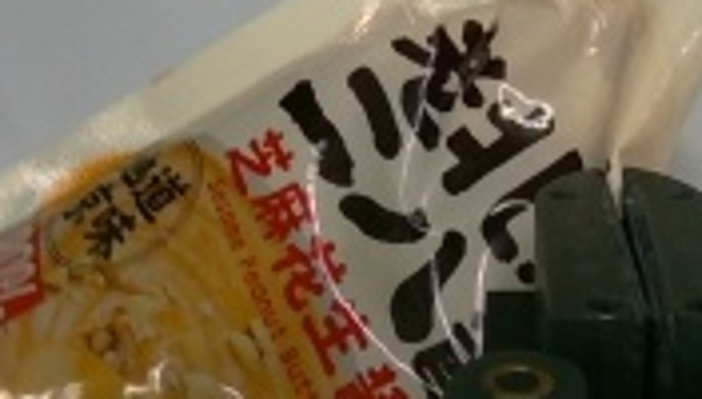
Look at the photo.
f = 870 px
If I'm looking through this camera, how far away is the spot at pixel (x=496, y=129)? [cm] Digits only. 10.5
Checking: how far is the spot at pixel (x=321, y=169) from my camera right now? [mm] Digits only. 104
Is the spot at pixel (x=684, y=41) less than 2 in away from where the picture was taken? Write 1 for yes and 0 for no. 0
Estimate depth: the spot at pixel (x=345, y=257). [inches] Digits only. 3.9
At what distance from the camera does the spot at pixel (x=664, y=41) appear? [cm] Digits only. 10.1
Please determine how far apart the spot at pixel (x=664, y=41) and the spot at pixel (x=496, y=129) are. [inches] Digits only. 0.9
